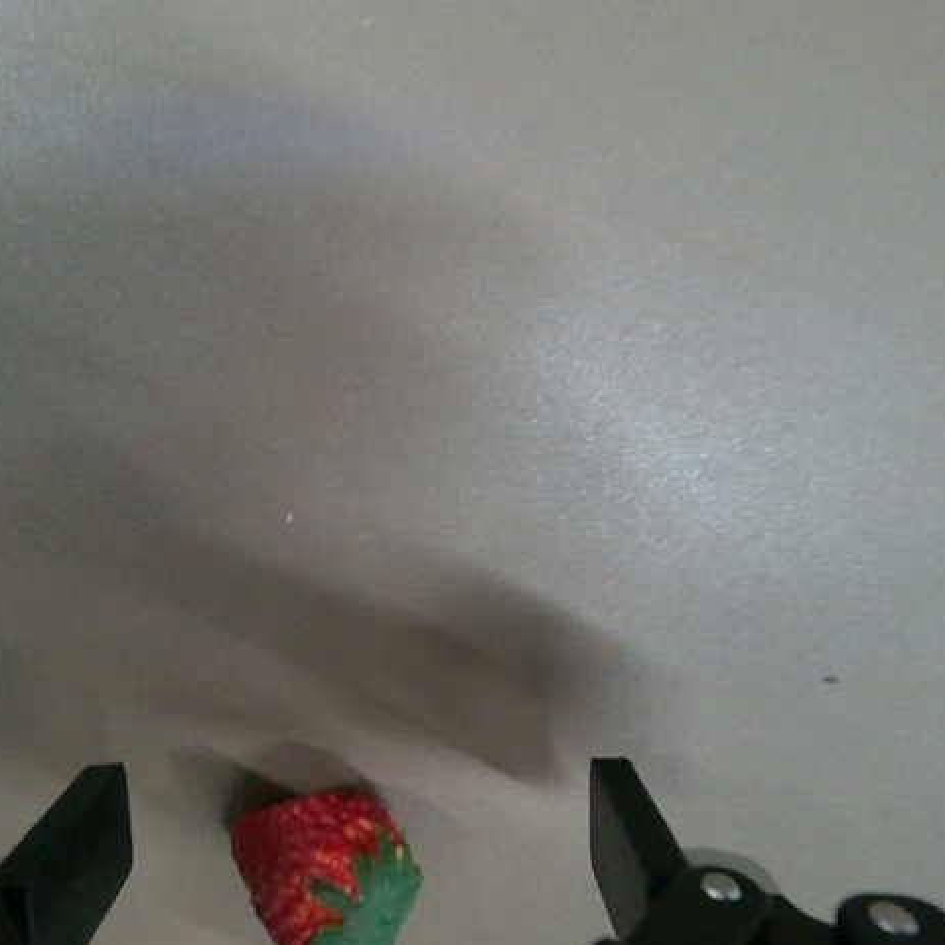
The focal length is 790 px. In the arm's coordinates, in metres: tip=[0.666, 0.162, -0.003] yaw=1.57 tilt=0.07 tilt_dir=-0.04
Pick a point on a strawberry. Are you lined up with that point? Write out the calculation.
Strawberry: pixel (325, 875)
Going straight down, the gripper lands at: (361, 775)
Error right in the picture ≈ -0.005 m
Error up in the picture ≈ -0.006 m
Picture right, in the arm's axes = (cos(yaw), sin(yaw)) = (cos(1.57), sin(1.57)) = (0.001, 1.000)
Picture up, in the arm's axes = (-sin(yaw), cos(yaw)) = (-1.000, 0.001)
Move = error right × picture right + error up × picture up = -0.005 × (0.001, 1.000) + (-0.006) × (-1.000, 0.001) = (0.006, -0.005) m
Goal = tip + move = (0.666, 0.162) + (0.006, -0.005) = (0.672, 0.157) m
Length of the move = √(0.006² + (-0.005)²) = 0.008 m
Lined up (within 0.02 m)? 0.008 < 0.02, so yes
